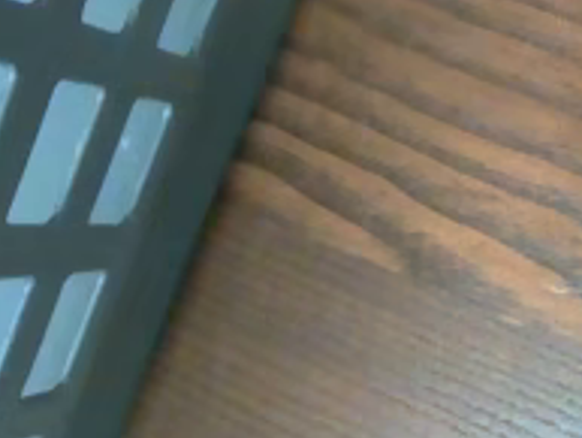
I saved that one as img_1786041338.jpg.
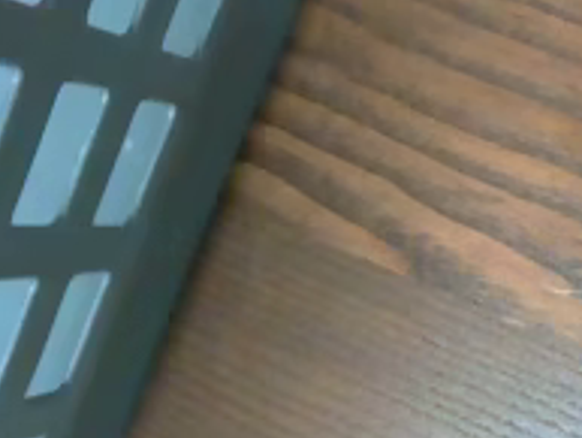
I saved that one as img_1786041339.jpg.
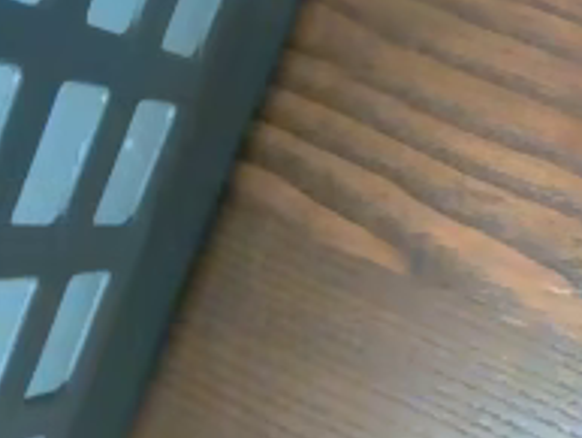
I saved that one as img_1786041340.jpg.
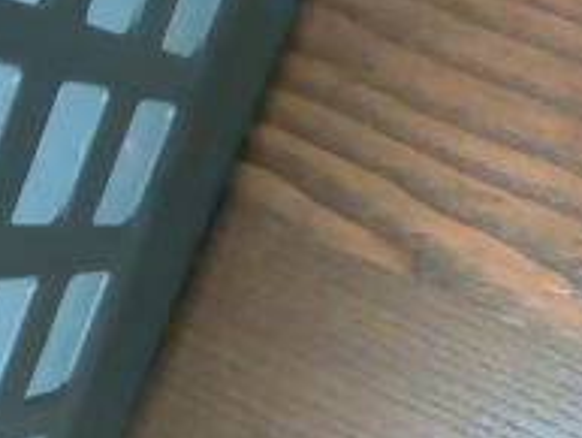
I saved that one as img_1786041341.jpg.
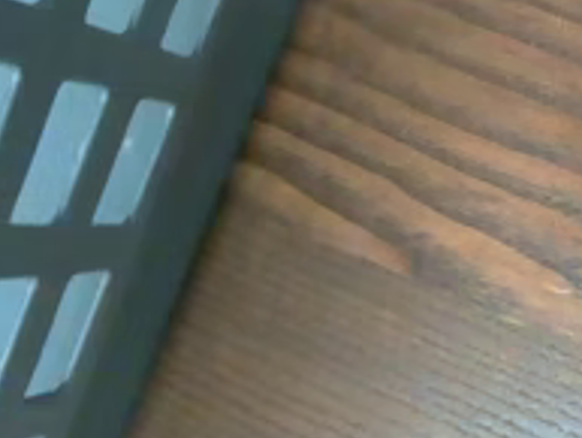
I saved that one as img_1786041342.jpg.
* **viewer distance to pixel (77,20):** 16.6cm
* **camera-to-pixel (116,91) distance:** 18.2cm
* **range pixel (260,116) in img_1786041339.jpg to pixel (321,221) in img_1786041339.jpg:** 3.1cm
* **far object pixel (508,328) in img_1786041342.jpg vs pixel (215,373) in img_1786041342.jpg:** Pixel (215,373) in img_1786041342.jpg
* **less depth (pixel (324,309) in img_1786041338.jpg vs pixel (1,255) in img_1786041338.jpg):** Pixel (1,255) in img_1786041338.jpg
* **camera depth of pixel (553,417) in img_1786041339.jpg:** 20.8cm
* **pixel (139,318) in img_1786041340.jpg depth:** 23.1cm
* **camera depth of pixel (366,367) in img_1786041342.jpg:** 23.0cm
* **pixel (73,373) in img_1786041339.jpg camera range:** 21.1cm
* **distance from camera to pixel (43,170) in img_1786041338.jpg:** 18.5cm
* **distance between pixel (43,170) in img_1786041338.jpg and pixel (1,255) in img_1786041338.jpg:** 1.6cm
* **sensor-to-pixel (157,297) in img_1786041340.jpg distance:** 23.6cm
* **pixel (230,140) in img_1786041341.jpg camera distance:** 23.7cm
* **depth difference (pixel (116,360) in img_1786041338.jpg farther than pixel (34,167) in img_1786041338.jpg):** 5.7cm
